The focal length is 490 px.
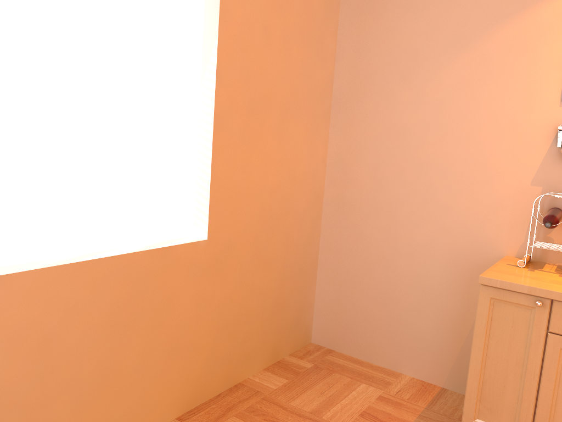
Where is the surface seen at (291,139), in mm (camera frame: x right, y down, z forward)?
(65, -434, 2950)

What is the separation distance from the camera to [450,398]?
286 cm

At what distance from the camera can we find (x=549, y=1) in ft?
8.24

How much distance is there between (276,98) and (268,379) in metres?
1.66

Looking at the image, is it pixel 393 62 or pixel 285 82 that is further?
pixel 393 62

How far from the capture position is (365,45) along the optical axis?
122 inches

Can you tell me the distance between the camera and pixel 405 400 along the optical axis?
2.79 metres

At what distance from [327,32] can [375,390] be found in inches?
87.9

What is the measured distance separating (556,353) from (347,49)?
6.99ft

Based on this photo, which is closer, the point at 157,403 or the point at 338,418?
the point at 157,403

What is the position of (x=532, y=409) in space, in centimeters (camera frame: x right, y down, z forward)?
(111, 87, 214)

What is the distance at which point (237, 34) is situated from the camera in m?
2.43

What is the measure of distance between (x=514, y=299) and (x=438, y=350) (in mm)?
947

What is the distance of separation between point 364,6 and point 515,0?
2.91 feet

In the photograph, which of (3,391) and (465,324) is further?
(465,324)

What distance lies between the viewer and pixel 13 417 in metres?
1.75

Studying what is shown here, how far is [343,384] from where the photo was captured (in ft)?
9.61

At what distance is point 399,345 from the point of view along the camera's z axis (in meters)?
3.13

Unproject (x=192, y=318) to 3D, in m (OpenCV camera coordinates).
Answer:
(-0.44, 0.54, 2.45)

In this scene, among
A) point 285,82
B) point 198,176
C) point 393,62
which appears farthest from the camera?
point 393,62

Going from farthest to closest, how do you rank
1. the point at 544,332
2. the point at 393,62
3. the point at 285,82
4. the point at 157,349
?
the point at 393,62 > the point at 285,82 > the point at 157,349 > the point at 544,332

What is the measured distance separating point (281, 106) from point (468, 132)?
1085 mm

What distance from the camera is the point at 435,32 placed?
9.36 feet
